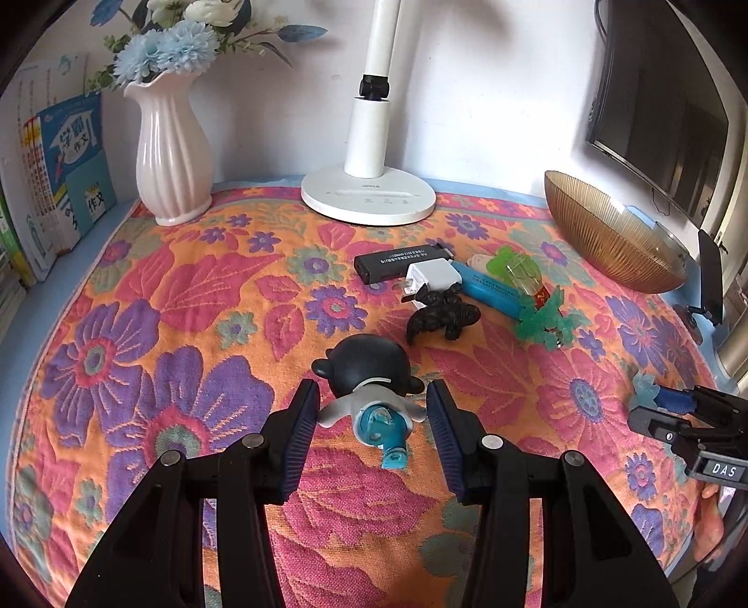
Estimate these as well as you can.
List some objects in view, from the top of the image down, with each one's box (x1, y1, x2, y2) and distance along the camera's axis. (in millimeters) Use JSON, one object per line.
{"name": "white desk lamp", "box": [302, 0, 436, 226], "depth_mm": 296}
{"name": "white ceramic vase", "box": [124, 72, 214, 226], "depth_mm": 206}
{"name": "black rectangular box", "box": [354, 245, 453, 285], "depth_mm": 207}
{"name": "green plastic toy", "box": [486, 246, 518, 287], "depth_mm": 214}
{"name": "white plastic charger", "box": [403, 259, 463, 309], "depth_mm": 186}
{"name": "blue plastic lighter", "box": [451, 261, 522, 320], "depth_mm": 204}
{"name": "black toy figure", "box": [406, 282, 481, 345], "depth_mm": 173}
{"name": "green plastic toy", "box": [515, 287, 583, 351], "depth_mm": 173}
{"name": "black toy figure", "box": [312, 334, 426, 469], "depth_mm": 105}

